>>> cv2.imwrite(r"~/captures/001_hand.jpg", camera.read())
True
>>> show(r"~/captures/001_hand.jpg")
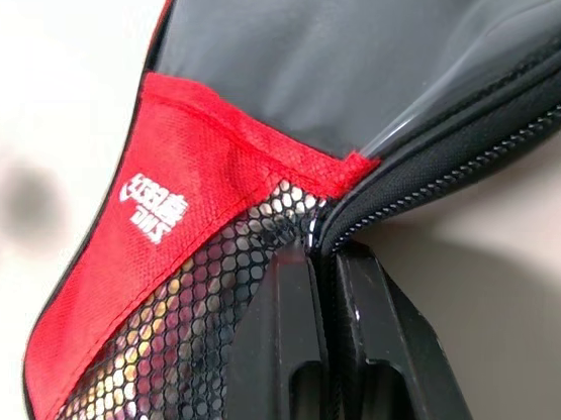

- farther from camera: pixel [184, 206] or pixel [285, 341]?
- Pixel [184, 206].
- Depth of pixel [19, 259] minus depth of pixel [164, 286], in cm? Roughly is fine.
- 13 cm.
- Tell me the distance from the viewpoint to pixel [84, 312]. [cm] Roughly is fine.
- 12 cm.
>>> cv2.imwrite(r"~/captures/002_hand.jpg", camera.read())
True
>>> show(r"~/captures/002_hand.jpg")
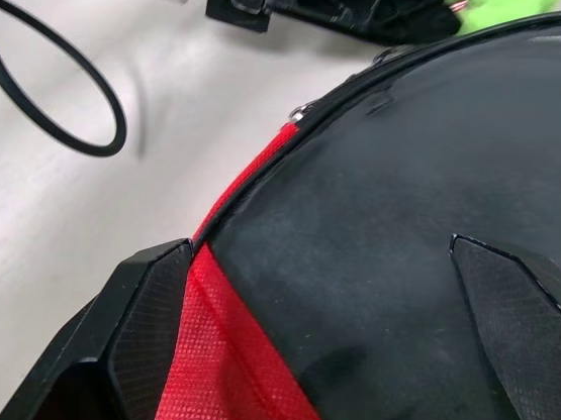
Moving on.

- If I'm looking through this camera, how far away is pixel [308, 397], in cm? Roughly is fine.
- 9 cm.
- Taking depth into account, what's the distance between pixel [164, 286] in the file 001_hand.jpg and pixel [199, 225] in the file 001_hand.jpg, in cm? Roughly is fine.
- 2 cm.
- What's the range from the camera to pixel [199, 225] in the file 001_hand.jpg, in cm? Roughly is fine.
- 11 cm.
